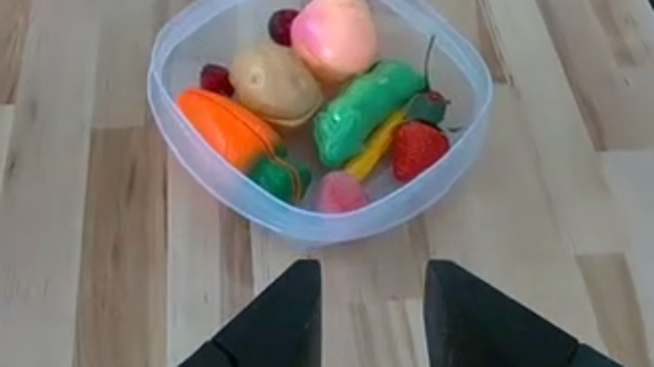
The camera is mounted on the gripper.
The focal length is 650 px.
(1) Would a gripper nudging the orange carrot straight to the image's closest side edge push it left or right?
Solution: Left.
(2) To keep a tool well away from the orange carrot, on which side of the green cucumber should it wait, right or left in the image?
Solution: Right.
